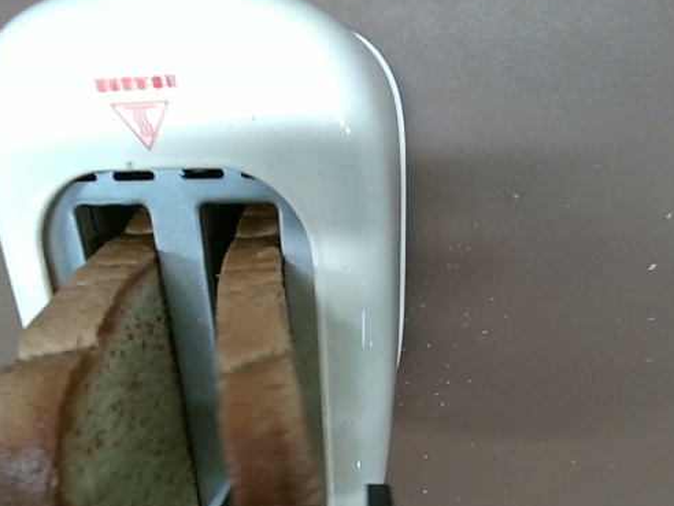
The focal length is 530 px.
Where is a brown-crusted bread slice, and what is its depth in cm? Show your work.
Position in the image: (277, 492)
Endpoints: (221, 429), (305, 416)
Apparent span = √((305 - 221)² + (429 - 416)²) = 85 px
Real span ≈ 1.8 cm
Depth = focal length · real span / apparent span = 530 · 1.8 / 85 = 11.2 cm
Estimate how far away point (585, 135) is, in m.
0.287
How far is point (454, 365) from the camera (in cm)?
34.8
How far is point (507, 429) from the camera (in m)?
0.362
